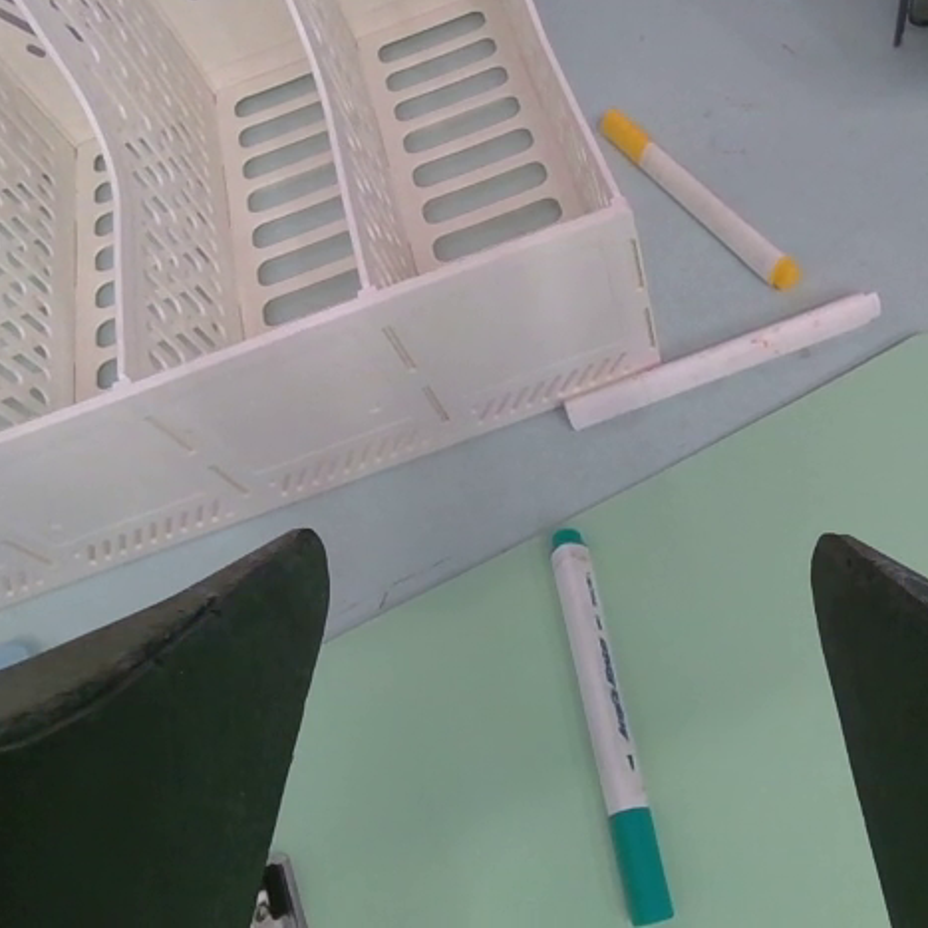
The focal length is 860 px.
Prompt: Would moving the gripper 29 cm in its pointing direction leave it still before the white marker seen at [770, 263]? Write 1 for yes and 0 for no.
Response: 0

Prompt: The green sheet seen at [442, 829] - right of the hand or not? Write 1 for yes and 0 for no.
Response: 0

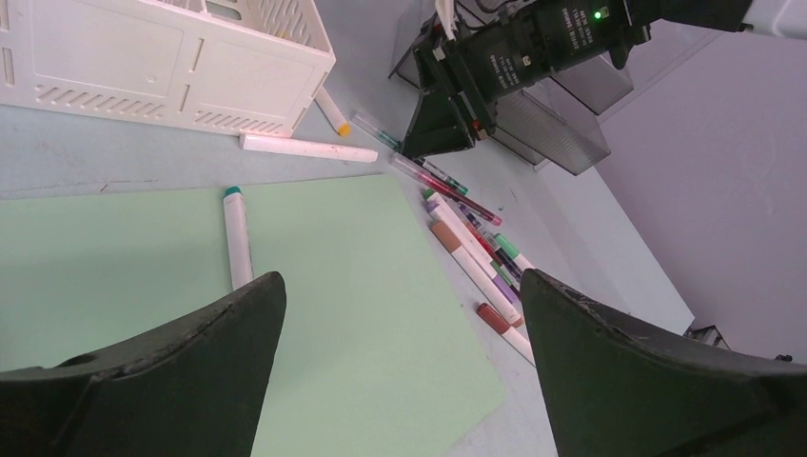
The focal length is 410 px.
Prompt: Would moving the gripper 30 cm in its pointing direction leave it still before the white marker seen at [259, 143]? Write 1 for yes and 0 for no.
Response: 0

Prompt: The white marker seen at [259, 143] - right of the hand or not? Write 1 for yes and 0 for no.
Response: 0

